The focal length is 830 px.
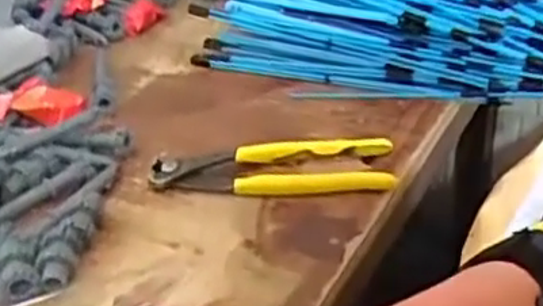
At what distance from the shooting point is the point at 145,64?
72.7cm

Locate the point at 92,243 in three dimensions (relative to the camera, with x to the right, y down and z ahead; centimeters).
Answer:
(-11.0, 5.6, 53.5)

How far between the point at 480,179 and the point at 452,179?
1.24 inches

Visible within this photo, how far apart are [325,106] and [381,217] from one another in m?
0.139

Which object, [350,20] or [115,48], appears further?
[115,48]

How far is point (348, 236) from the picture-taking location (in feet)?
1.736

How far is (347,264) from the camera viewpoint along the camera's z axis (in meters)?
0.513

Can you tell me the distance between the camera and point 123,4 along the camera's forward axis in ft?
2.584

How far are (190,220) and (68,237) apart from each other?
0.251 feet

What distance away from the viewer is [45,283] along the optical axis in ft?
1.648

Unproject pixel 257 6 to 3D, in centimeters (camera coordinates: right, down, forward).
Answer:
(-1.1, -12.3, 69.8)

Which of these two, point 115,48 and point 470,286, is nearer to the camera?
point 470,286

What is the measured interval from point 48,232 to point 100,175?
70 mm

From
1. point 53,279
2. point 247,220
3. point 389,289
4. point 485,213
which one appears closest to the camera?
point 53,279

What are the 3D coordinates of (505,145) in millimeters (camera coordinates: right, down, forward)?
(243, -7, 841)

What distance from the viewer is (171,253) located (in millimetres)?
532

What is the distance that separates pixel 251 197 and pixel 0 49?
275 mm

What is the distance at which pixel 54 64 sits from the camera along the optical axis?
0.707m

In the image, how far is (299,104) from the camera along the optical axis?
0.652m

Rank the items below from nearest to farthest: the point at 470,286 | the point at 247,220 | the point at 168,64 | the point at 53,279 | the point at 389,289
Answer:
the point at 470,286, the point at 53,279, the point at 247,220, the point at 168,64, the point at 389,289

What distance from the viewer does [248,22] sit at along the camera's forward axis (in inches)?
27.18

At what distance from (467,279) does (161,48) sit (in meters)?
0.467
